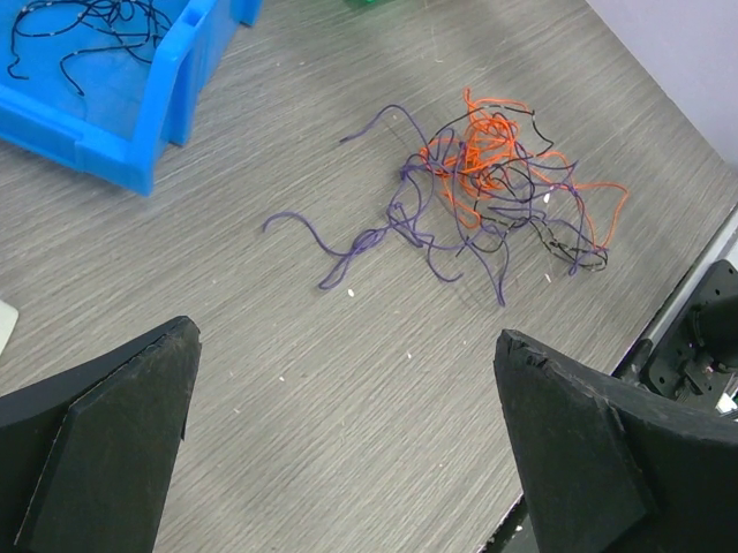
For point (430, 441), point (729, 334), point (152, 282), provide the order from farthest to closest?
point (729, 334), point (430, 441), point (152, 282)

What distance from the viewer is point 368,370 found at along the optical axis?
34.6cm

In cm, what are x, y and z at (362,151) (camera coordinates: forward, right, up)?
(41.2, -0.6, 10.3)

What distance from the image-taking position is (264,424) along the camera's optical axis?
1.011 feet

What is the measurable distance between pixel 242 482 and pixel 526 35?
532 millimetres

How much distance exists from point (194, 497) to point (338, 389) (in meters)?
0.108

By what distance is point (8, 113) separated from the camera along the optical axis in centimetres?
26.7

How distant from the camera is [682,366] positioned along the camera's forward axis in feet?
1.449

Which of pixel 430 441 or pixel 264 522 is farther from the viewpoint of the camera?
pixel 430 441

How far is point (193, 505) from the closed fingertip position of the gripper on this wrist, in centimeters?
19.4

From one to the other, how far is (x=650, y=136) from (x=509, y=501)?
0.448 meters

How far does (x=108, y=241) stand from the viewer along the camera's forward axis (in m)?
0.311

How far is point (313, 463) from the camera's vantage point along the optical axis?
31.1 cm

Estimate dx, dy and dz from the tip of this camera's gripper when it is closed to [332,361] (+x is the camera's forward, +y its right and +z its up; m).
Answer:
(0.190, -0.018, -0.039)

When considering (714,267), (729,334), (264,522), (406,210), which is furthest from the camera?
(714,267)

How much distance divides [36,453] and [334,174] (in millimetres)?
340

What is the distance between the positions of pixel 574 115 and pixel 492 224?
0.194m

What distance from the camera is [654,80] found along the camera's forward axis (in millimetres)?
620

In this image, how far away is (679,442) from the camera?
66 millimetres

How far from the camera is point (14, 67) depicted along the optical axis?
322 millimetres

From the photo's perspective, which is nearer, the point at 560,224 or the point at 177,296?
the point at 177,296

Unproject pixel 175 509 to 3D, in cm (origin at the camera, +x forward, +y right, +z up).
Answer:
(27.4, -10.8, -13.1)

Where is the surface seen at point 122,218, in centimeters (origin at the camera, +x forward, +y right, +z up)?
(31.9, -16.0, 3.8)

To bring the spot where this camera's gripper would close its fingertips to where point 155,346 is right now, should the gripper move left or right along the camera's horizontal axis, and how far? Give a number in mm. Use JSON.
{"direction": "left", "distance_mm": 44}

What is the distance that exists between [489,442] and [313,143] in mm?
265

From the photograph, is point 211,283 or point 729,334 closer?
point 211,283

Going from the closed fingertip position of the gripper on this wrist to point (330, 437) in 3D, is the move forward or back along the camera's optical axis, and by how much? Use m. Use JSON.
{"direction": "forward", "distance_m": 0.172}
